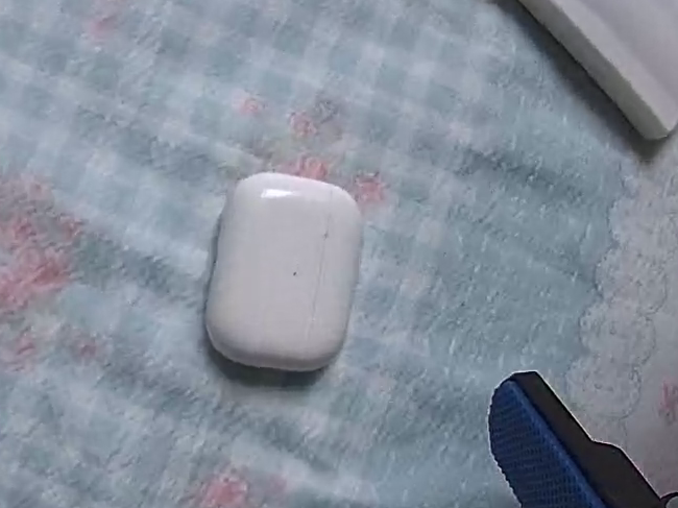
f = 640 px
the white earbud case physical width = 0.044 meters.
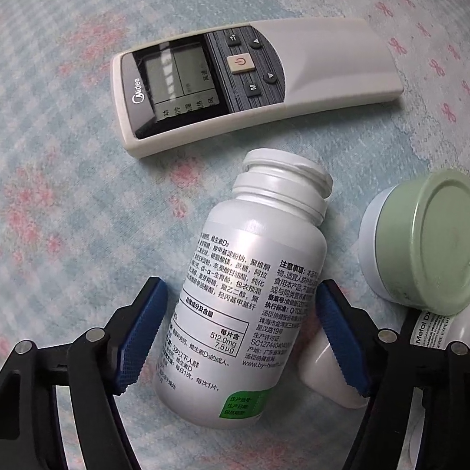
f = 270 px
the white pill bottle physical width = 0.046 meters.
